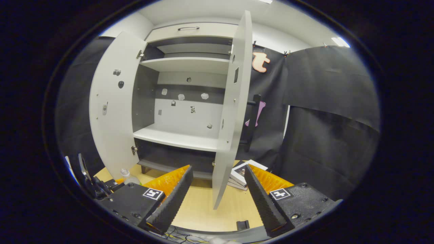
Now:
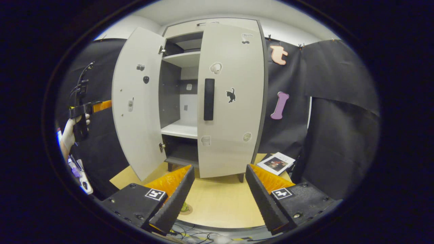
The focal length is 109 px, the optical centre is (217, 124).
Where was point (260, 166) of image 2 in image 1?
[231, 173]
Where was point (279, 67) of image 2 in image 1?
[259, 75]
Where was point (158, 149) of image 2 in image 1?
[130, 152]
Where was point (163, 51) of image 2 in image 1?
[142, 55]
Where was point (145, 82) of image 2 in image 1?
[120, 86]
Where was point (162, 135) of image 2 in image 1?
[134, 139]
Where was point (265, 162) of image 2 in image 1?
[236, 170]
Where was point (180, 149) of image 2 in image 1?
[153, 153]
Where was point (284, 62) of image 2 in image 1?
[264, 70]
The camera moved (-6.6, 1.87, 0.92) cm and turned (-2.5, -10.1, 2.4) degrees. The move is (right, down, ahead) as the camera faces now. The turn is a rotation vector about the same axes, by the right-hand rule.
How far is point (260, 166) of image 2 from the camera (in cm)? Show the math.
In image 1: (231, 173)
Lens distortion: too large to triangulate
Estimated depth ≈ 60.9 cm
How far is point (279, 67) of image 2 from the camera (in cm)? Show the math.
In image 1: (259, 75)
Lens distortion: too large to triangulate
Estimated depth ≈ 78.3 cm
